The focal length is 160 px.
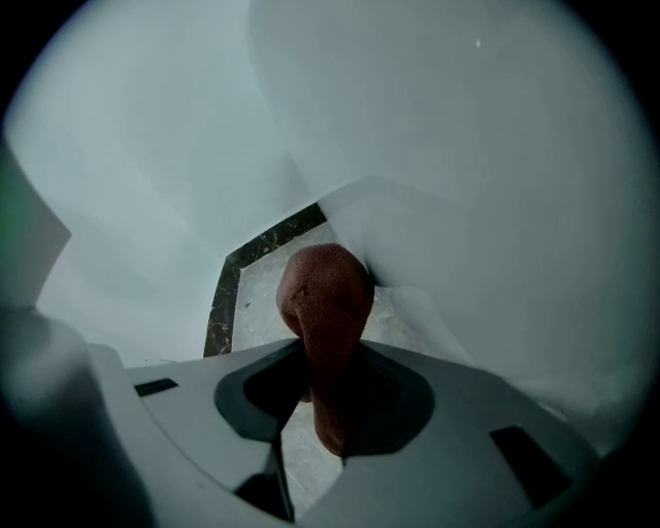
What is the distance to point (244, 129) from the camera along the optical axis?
1.151 feet

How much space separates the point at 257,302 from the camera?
481mm

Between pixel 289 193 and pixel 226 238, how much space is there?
0.31 m

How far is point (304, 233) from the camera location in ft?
2.08

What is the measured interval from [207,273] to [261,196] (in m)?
0.34

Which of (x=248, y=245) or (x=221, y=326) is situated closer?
(x=221, y=326)

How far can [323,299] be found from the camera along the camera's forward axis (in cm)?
8.7

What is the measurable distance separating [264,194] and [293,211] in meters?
0.12

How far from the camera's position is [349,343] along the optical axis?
0.09 m

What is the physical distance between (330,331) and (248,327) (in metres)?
0.45

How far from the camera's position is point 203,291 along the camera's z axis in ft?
1.40

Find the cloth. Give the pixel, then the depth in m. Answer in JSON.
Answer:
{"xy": [324, 293], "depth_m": 0.088}

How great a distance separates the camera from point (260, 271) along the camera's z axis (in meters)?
0.59

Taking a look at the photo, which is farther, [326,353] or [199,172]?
[199,172]

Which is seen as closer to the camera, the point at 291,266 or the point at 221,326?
the point at 291,266

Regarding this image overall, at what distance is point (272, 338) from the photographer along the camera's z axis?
0.37 meters

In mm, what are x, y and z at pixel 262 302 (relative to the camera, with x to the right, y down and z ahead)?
(-221, 131, 473)

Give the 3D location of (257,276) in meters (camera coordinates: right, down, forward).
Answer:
(-0.287, 0.057, 0.576)
